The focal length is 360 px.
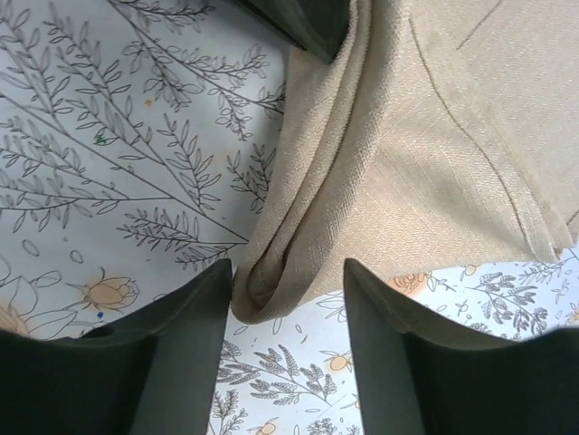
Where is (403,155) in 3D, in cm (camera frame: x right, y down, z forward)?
(5.4, -3.1, 16.9)

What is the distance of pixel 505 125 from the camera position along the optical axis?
0.184m

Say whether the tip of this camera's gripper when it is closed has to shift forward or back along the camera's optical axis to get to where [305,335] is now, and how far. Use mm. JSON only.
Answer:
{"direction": "forward", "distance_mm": 48}

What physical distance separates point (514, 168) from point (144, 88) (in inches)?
7.50

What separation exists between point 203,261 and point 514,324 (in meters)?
0.237

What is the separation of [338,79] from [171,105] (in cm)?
6.3

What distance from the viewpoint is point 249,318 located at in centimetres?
15.3

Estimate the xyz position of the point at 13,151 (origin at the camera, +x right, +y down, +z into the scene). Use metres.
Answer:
(-0.094, -0.024, 0.120)

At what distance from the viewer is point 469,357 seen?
4.4 centimetres

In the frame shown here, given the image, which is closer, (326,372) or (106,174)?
(106,174)

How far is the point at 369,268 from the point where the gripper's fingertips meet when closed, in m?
0.062

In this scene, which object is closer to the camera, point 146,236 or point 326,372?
point 146,236

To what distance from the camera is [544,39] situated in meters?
0.171

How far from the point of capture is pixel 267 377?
0.657ft

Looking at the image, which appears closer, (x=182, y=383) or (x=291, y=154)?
(x=182, y=383)

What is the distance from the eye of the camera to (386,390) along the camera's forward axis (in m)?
0.081

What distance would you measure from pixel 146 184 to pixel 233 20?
6.9 centimetres

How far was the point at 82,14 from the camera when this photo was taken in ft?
0.365

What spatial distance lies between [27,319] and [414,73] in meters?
0.194

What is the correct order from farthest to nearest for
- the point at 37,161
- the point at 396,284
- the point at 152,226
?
the point at 396,284, the point at 152,226, the point at 37,161

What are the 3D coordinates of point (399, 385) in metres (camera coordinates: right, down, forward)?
(0.022, 0.033, 0.072)

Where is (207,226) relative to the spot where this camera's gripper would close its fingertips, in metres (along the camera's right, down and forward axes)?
(-0.034, -0.017, 0.004)

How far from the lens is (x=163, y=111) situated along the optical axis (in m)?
0.130

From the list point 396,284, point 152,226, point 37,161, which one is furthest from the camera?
point 396,284

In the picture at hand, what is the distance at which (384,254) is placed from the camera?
19.1 cm

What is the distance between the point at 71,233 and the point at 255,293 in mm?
76

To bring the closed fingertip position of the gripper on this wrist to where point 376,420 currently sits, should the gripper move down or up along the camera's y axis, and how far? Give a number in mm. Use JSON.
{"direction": "down", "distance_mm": 33}
